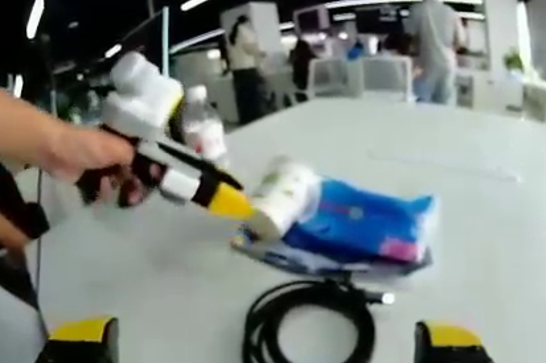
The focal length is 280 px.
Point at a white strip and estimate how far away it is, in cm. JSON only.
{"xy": [176, 182], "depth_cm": 25.8}
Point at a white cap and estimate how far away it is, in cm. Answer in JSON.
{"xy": [197, 93], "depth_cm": 41.0}
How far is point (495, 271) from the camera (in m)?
0.20
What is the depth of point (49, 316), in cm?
24.9
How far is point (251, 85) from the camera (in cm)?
339.6
